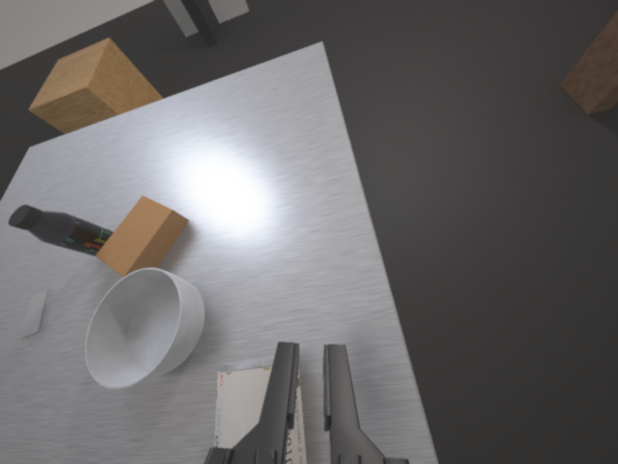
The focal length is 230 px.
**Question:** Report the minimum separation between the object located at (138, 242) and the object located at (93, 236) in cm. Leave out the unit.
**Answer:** 2.0

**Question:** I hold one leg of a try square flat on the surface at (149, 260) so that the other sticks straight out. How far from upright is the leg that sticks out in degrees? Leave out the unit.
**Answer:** 90

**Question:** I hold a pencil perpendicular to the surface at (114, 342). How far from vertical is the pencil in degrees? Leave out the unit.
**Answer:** 81

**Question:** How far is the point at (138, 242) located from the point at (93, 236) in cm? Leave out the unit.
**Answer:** 8.4

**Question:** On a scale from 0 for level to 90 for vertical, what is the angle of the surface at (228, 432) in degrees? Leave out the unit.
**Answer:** 16

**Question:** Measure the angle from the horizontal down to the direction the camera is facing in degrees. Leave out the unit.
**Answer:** 63

